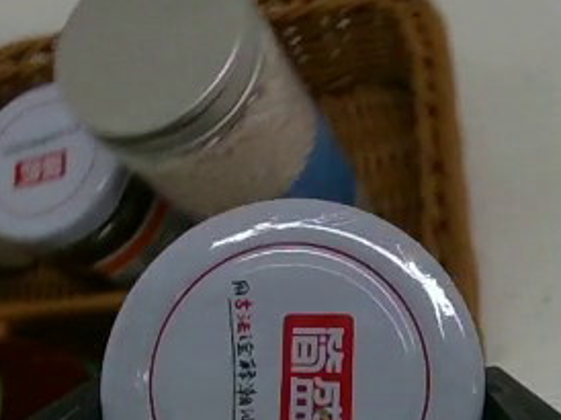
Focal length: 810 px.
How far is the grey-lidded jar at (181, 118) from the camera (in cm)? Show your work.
True span ≈ 5.4 cm
Opposite edges: (121, 156), (283, 56)
Span in pixels = √((283 - 121)² + (156 - 56)²) = 190 px
Depth = focal length × true span / span in pixels = 810 × 5.4 / 190 = 23.0 cm
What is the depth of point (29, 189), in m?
0.279
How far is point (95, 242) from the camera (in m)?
0.286
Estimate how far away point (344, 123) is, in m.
0.362
